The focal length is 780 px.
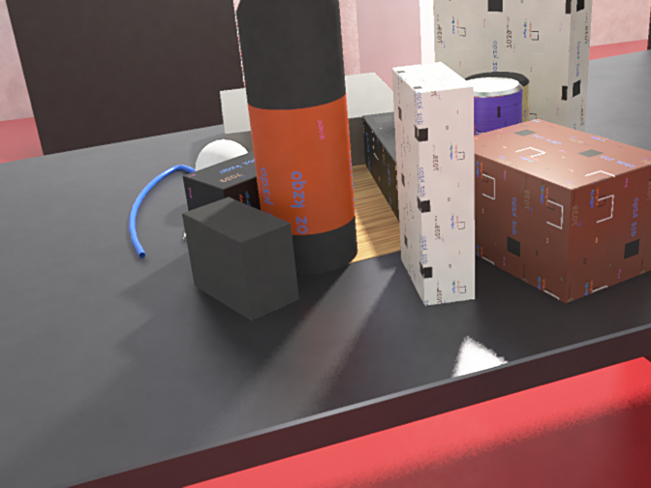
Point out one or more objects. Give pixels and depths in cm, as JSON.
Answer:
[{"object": "box", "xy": [569, 207], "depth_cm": 59.7}]

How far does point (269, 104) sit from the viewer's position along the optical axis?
0.657 metres

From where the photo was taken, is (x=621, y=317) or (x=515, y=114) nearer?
(x=621, y=317)

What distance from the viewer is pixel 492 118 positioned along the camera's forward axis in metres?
0.785

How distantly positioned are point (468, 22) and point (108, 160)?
522mm

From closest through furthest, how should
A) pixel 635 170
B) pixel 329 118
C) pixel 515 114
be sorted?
1. pixel 635 170
2. pixel 329 118
3. pixel 515 114

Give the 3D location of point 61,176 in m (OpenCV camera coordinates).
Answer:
(-0.356, -0.091, 1.048)

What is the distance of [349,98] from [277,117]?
400 mm

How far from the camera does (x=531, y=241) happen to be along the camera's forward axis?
648 millimetres

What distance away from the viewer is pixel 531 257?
653 millimetres

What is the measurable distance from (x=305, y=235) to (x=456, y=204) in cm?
15.0

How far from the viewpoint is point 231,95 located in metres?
1.118

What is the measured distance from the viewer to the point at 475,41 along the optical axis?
3.207 ft

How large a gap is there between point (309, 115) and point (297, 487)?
0.883 metres

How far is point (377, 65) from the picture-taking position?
8.910ft

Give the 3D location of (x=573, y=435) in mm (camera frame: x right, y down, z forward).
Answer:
(448, 347, 1428)

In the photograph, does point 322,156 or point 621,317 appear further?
point 322,156

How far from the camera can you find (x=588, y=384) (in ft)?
5.119
